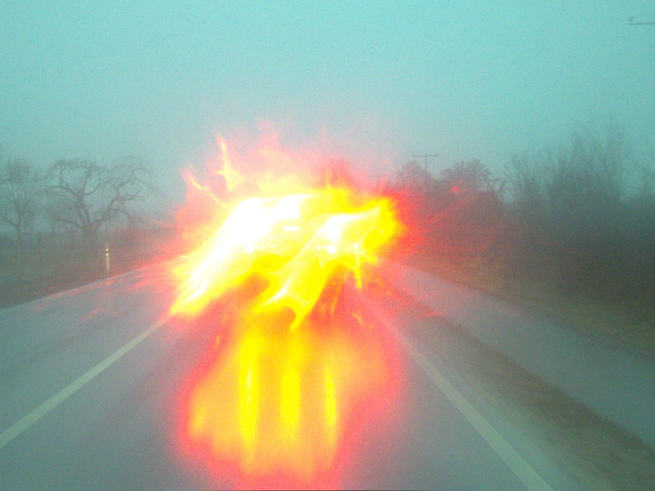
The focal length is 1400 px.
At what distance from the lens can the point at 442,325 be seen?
22.8 meters

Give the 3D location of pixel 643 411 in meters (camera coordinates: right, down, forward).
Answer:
(2.90, 1.52, 12.93)

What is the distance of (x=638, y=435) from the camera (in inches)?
444

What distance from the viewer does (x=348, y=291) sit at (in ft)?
71.7

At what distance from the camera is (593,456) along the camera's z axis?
387 inches

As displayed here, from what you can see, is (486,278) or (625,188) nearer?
(625,188)

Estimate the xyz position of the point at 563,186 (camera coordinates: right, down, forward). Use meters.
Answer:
(6.40, -1.60, 38.18)

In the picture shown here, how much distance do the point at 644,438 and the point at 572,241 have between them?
27204mm

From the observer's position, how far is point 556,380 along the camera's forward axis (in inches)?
577

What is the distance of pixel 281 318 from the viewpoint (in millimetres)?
21807

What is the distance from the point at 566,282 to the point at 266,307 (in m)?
11.8

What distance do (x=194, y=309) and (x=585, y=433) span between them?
1460 cm

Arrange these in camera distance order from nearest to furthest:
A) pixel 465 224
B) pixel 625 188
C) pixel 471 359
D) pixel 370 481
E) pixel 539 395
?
pixel 370 481, pixel 539 395, pixel 471 359, pixel 625 188, pixel 465 224

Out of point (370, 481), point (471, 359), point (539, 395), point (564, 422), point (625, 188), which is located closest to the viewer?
point (370, 481)

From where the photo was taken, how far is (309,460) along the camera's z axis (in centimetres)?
2161

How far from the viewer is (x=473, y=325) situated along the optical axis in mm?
21708

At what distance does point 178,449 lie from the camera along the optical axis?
9359 mm

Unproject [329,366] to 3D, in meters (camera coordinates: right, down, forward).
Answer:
(0.03, 1.86, 21.81)

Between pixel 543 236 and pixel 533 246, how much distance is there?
2.25 meters

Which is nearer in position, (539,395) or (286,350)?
(539,395)

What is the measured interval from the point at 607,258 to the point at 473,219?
25.2 metres

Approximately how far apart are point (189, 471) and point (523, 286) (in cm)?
2704

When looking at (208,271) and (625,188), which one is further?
(625,188)
